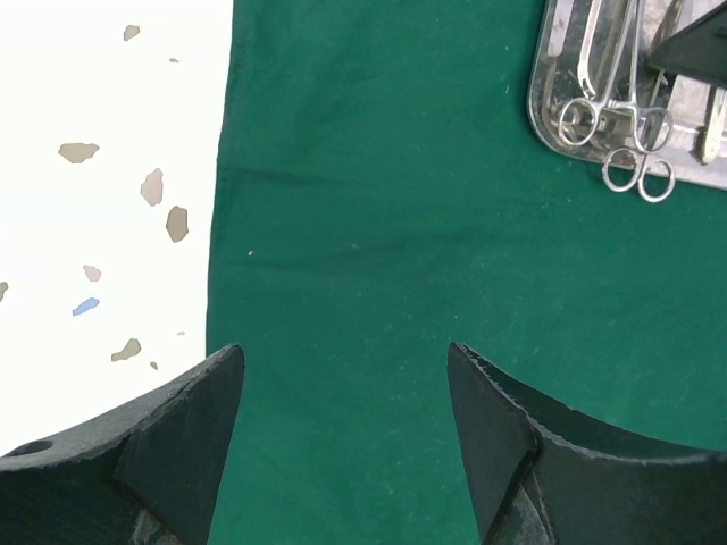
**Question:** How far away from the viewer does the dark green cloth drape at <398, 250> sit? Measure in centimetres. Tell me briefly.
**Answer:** The range from the camera to the dark green cloth drape at <398, 250> is 27.4 cm.

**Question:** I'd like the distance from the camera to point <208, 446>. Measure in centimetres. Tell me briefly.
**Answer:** The distance between the lens and point <208, 446> is 11.1 cm.

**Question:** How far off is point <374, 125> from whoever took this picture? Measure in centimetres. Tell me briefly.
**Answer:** Seen from the camera, point <374, 125> lies at a depth of 25.6 cm.

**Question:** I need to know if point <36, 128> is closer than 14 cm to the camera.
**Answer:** no

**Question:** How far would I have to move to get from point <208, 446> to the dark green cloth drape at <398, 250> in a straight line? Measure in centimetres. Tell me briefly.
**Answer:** The distance from point <208, 446> to the dark green cloth drape at <398, 250> is 18.3 cm.

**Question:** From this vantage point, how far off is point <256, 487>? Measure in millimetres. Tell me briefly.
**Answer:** Looking through the camera, point <256, 487> is about 288 mm away.

